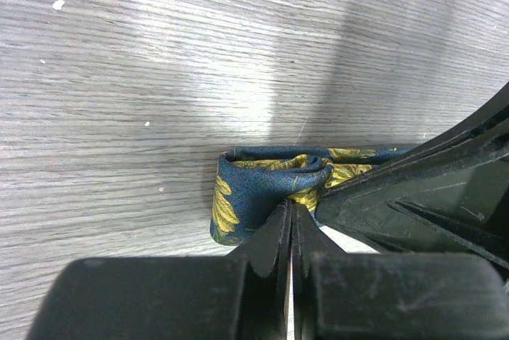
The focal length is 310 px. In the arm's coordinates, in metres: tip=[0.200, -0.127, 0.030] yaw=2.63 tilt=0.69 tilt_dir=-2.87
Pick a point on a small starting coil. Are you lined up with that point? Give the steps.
Small starting coil: at (258, 184)
Where the gripper would land if lowered vertically: (271, 192)
Gap right in the image ≈ -0.018 m
Gap up in the image ≈ 0.020 m
Image right, in the arm's axes = (cos(yaw), sin(yaw)) = (cos(2.63), sin(2.63)) = (-0.872, 0.490)
Image up, in the arm's axes = (-sin(yaw), cos(yaw)) = (-0.490, -0.872)
Move = gap right × image right + gap up × image up = -0.018 × (-0.872, 0.490) + 0.020 × (-0.490, -0.872) = (0.006, -0.026) m
New position = tip + move = (0.200, -0.127) + (0.006, -0.026) = (0.206, -0.153) m
Distance to move = √(0.006² + (-0.026)²) = 0.027 m
Lined up (within 0.02 m)? 0.027 ≥ 0.02, so no
